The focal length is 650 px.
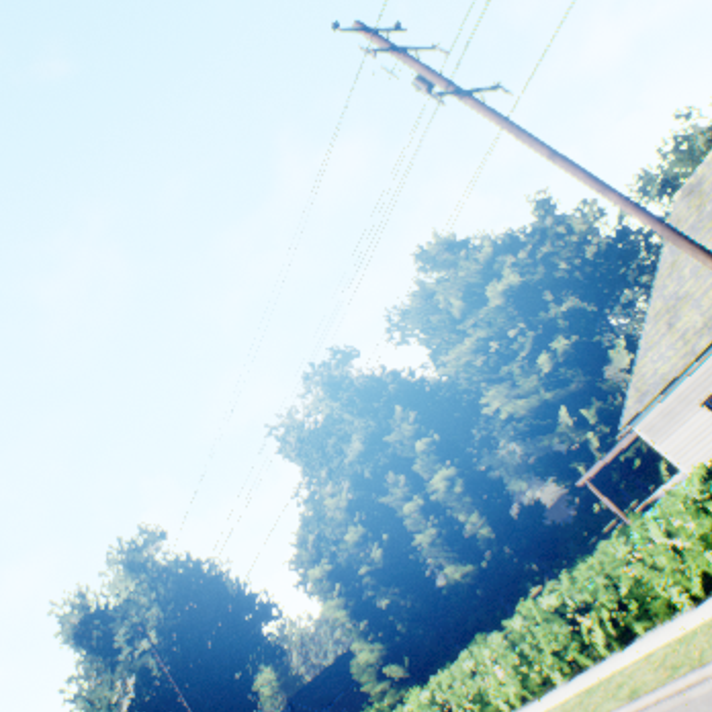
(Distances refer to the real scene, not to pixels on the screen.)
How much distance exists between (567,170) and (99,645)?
52089mm

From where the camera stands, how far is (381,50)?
41.4 ft

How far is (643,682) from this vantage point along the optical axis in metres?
12.0

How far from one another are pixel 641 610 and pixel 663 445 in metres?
9.75

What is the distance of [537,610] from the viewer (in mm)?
17418

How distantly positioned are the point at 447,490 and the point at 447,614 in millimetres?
10067

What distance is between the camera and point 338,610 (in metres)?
40.5

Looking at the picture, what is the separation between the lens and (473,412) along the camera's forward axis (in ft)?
248

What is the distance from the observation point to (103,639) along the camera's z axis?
51.4m

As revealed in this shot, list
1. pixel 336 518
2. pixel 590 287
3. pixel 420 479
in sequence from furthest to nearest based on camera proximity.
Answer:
1. pixel 420 479
2. pixel 590 287
3. pixel 336 518

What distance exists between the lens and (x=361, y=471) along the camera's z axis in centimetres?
5870

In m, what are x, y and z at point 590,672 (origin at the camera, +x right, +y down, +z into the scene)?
(4.94, 6.90, 15.59)

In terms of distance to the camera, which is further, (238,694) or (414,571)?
(238,694)

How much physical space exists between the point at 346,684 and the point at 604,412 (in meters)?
26.7

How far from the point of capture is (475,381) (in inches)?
2195

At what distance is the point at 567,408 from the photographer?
53.0 meters

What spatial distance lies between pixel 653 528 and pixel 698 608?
4.99ft

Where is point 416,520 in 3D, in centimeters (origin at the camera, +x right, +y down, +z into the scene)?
(395, 1194, 4938)

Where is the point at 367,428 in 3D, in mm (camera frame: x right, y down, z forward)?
(575, 6812, 63051)

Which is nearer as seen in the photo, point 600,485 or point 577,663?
point 577,663

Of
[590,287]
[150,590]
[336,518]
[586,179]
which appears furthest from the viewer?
[590,287]

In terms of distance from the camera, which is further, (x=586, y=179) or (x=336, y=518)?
(x=336, y=518)

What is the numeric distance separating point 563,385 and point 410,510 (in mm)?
14900
